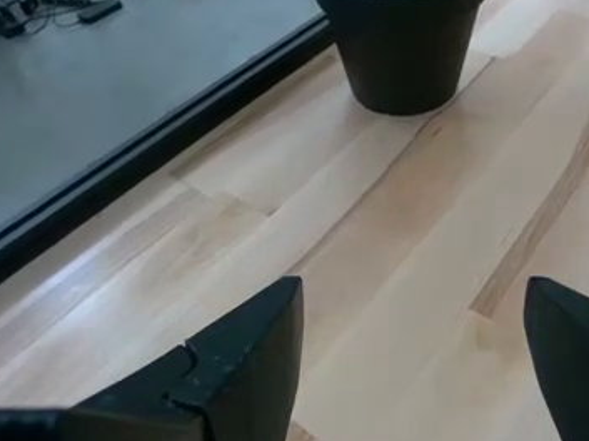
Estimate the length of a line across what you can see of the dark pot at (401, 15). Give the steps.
True span ≈ 9.3 cm
Edge pixels: (329, 19), (474, 19)
Apparent span = 474 - 329 = 145 px
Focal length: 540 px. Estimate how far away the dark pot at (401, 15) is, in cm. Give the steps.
Depth = focal length × true span / apparent span = 540 × 9.3 / 145 = 34.6 cm
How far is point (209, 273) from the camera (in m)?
0.31
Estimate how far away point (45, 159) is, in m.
1.79
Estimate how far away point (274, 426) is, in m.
0.09
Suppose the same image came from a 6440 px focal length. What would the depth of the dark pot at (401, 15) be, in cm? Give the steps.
Depth = focal length × true span / apparent span = 6440 × 9.3 / 145 = 413.0 cm
